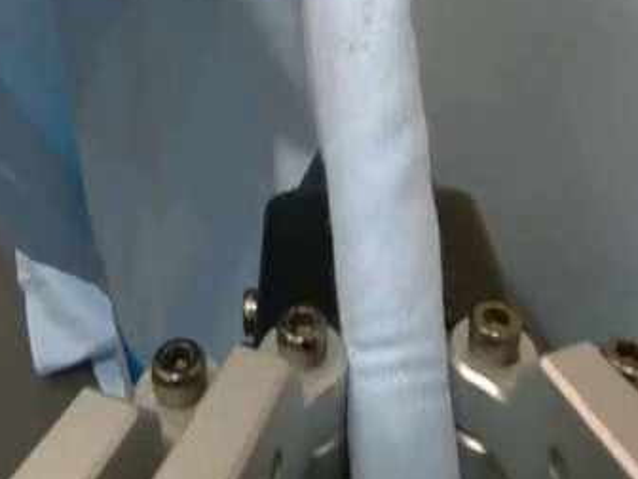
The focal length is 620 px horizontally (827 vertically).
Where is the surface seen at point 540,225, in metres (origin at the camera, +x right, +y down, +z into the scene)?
(0.270, -0.014, 0.765)

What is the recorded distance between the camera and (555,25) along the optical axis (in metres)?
0.657

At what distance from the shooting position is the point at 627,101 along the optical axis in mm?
637

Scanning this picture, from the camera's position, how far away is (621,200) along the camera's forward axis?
2.240ft

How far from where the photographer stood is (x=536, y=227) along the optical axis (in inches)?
30.26

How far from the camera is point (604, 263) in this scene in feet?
2.382

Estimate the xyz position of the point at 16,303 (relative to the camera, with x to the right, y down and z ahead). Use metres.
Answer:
(-0.307, 0.048, 0.615)

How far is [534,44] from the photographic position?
2.230ft

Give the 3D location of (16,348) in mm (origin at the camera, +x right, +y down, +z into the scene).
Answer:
(-298, 80, 600)

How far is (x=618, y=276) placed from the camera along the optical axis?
72.2 cm

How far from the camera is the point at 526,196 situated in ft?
2.501

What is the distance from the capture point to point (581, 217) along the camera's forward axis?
72.2 cm

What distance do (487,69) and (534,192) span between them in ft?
0.414
